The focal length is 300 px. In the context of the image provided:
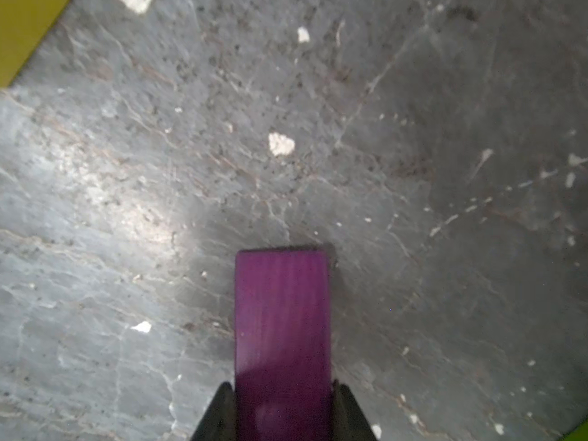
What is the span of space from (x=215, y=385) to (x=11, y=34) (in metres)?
0.108

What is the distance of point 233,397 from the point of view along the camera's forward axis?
3.39 inches

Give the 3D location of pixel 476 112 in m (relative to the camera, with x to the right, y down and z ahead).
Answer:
(0.054, -0.030, 0.092)

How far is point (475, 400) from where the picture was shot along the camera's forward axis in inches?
4.83

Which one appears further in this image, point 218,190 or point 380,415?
point 380,415

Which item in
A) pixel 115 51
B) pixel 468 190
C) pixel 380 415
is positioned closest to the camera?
pixel 115 51

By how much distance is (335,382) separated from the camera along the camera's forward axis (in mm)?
92

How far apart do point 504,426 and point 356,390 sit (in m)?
0.070

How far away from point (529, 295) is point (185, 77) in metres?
0.134

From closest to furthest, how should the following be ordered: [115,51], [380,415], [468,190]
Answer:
1. [115,51]
2. [468,190]
3. [380,415]

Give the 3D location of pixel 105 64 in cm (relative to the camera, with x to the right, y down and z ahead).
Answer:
(-4.9, -3.7, 7.8)

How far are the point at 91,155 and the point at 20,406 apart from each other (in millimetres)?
87

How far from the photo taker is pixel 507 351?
4.62 inches

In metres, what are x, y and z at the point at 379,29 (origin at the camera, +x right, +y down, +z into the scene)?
(0.023, -0.048, 0.083)

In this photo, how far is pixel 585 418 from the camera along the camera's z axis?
0.132 m

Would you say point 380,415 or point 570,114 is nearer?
point 570,114

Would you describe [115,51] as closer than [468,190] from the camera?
Yes

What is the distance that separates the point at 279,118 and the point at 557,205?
0.096 meters

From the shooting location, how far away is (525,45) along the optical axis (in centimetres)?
8.8

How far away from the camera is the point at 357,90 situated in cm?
8.6

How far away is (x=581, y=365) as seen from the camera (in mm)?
123

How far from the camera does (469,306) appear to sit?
4.33 inches

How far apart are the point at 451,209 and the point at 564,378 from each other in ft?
0.297
